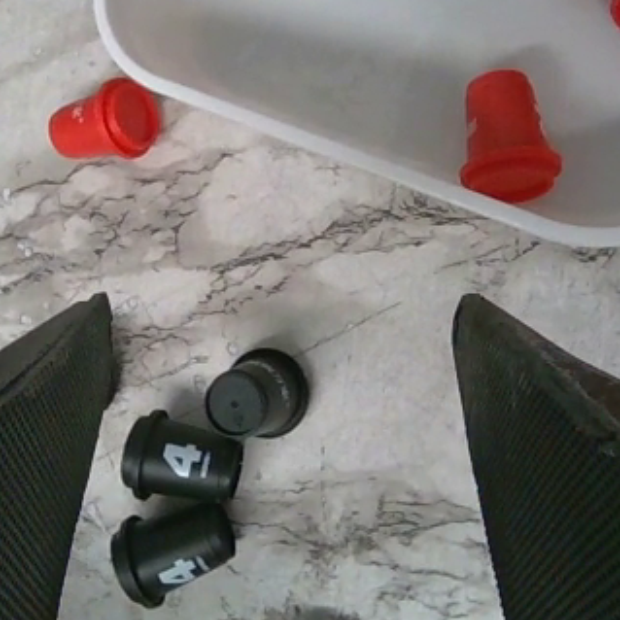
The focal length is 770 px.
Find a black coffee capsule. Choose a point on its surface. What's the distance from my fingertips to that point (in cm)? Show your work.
Where the fingertips would meet: pixel (264, 320), depth ≈ 14.9 cm
Black coffee capsule: pixel (162, 554), depth ≈ 29.7 cm
Ahead = object depth − fingertip depth = 29.7 − 14.9 = 14.8 cm
Right of the fingertips ≈ -4.6 cm
Down from the fingertips ≈ 11.0 cm
Straight-line distance = √(ahead² + right² + down²) = √(14.8² + (-4.6)² + 11.0²) = 19.0 cm
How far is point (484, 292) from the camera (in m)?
0.300
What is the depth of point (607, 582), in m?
0.078
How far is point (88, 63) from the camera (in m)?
0.376
